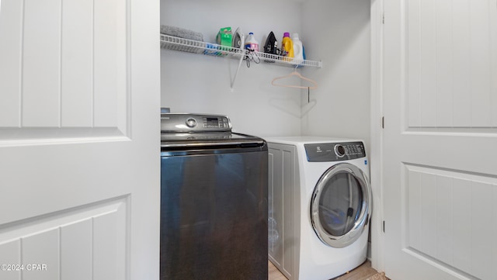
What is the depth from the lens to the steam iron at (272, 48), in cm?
210.2
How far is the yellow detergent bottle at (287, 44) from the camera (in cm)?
215.0
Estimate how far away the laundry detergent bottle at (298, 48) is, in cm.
222.1
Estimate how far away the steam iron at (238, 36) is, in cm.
189.1
